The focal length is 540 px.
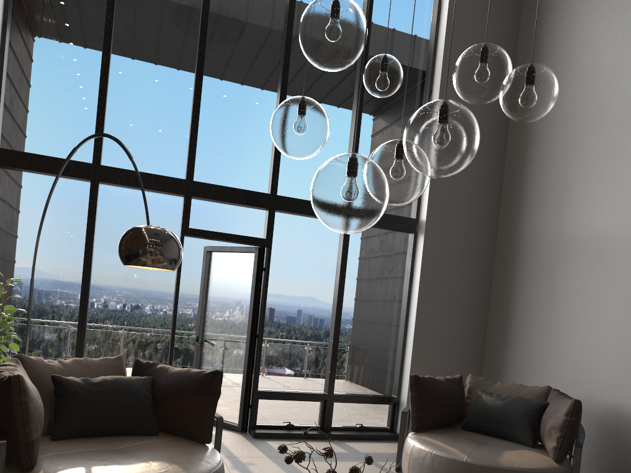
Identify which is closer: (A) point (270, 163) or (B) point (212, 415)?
(B) point (212, 415)

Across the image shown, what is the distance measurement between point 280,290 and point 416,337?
1617mm

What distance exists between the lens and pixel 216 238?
18.1ft

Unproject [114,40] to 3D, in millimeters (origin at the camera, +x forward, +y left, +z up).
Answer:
(5509, 1905, 1829)

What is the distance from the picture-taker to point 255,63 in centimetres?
595

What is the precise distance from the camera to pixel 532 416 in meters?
4.39

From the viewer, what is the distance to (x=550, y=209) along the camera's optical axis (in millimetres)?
5689

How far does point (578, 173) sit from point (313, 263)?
277cm

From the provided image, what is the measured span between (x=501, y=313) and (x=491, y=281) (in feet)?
1.40

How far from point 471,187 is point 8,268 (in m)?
4.87

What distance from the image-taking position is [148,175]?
5.37 m

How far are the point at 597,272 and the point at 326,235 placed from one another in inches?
106

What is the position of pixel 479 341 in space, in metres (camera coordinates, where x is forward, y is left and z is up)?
(6.25, -1.92, -1.22)

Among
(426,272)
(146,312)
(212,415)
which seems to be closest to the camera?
(212,415)

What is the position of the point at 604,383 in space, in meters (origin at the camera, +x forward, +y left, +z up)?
(4.63, -2.54, -1.28)

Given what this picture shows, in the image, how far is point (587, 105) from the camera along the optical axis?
5.49 metres

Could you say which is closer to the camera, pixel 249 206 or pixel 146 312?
pixel 146 312

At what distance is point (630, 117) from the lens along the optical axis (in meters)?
4.99

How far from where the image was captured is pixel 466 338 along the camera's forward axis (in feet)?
20.3

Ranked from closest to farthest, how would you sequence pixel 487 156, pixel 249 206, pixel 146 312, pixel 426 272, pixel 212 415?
pixel 212 415, pixel 146 312, pixel 249 206, pixel 426 272, pixel 487 156

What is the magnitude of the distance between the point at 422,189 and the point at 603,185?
3.83 m

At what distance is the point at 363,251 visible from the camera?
20.2 ft

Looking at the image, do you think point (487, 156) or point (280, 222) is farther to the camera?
point (487, 156)
